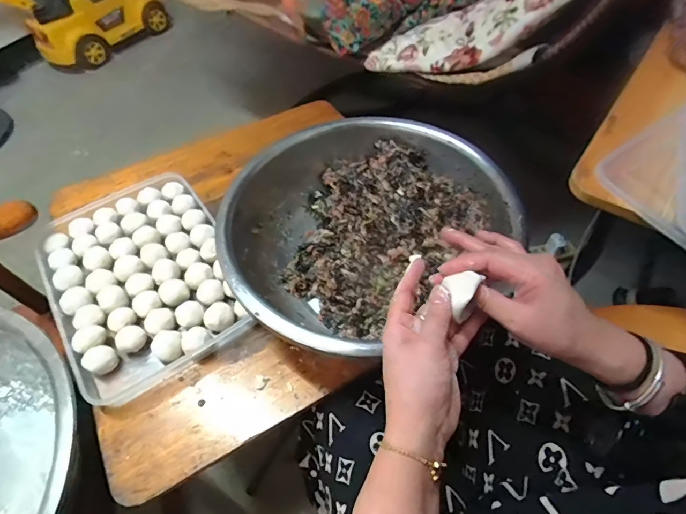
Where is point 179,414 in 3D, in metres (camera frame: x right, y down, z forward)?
(-0.206, 0.199, 0.525)

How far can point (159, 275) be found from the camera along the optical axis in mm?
622

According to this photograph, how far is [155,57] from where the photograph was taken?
2089 mm

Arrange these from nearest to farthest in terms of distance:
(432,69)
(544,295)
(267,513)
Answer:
(544,295) → (432,69) → (267,513)

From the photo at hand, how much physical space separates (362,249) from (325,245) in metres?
0.061

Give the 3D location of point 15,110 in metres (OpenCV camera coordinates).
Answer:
(-1.475, -0.662, 1.874)

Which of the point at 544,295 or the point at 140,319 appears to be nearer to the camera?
the point at 544,295

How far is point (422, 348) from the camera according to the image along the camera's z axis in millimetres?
317

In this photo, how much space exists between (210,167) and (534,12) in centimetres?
62.7

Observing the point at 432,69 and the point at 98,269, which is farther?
the point at 432,69

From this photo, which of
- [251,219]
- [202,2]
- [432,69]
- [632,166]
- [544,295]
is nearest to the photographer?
[544,295]

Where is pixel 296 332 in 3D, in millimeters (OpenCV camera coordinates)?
(-50, 82, 448)

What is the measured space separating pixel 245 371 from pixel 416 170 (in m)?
0.368

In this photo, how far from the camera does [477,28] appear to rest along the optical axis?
78.6 centimetres

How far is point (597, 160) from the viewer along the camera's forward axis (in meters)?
0.500

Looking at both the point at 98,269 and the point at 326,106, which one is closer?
the point at 98,269

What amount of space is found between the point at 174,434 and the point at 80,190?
489 mm

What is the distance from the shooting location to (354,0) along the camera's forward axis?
0.858m

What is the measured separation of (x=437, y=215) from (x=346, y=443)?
0.311m

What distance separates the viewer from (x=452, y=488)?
18.97 inches

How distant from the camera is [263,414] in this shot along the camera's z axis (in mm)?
526

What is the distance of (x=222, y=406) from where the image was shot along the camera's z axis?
20.95 inches

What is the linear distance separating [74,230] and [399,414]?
0.612m
